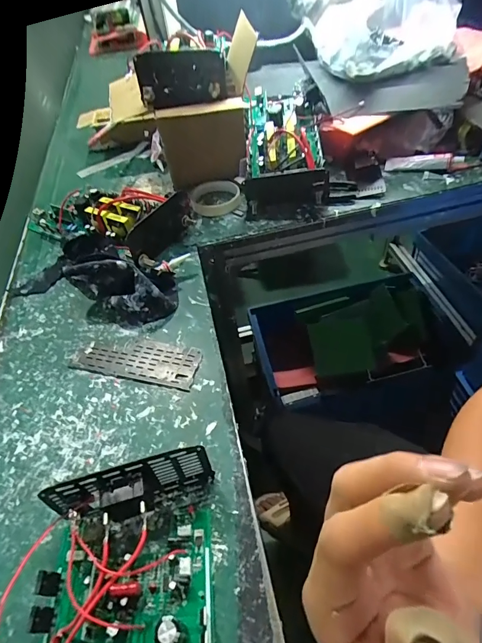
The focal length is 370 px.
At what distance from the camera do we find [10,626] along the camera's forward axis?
289 millimetres

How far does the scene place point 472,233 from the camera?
1299 millimetres

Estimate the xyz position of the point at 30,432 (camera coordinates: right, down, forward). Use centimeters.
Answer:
(-22.3, 11.8, 39.6)

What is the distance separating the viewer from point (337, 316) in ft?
3.529

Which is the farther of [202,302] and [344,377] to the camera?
[344,377]

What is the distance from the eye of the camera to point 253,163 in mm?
660

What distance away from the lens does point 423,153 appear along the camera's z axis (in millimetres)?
648

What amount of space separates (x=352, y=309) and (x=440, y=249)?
50.3 cm

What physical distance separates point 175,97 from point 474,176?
0.499 meters

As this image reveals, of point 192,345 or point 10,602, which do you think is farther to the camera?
point 192,345

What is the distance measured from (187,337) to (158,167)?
1.483 feet

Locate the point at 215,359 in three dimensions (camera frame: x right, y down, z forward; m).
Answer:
(-0.030, 0.044, 0.440)

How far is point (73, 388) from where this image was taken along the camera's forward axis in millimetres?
428

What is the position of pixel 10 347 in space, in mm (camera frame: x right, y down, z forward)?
(-293, 33, 477)

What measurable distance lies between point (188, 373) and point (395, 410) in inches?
27.85

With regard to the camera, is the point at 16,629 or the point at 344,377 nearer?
the point at 16,629

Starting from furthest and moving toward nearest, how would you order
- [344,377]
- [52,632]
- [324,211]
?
1. [344,377]
2. [324,211]
3. [52,632]

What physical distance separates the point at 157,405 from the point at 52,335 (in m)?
0.187

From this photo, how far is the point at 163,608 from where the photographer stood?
286 millimetres

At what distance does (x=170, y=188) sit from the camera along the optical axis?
705mm

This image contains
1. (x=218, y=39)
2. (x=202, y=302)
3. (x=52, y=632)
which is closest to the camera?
(x=52, y=632)

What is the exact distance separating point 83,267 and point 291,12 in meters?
0.793

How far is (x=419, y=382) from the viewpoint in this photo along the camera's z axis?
0.959 m
